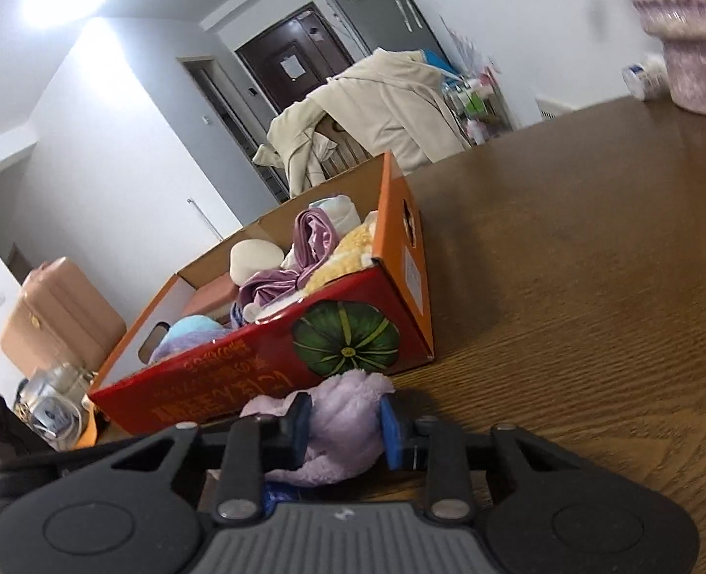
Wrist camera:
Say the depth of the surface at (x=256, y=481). Roughly 0.06 m from the viewpoint.
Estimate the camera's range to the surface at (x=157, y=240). Estimated at 2.82 m.
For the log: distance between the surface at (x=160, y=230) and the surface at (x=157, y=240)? Straight line: 0.12 m.
